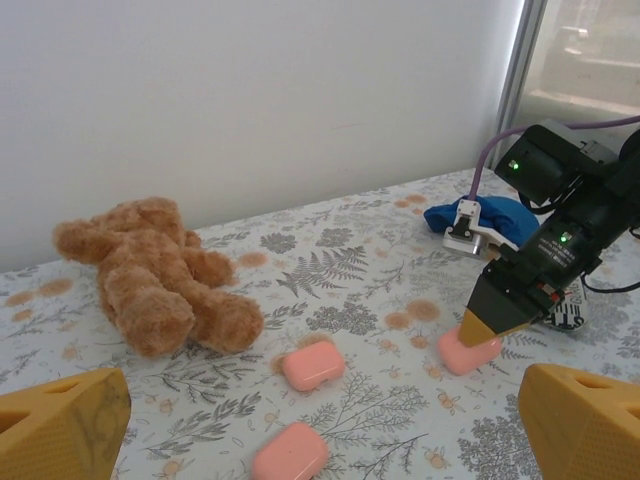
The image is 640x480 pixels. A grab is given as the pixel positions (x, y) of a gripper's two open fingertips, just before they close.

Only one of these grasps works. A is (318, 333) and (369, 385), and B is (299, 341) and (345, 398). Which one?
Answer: B

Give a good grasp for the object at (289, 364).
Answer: [[296, 347], [328, 399]]

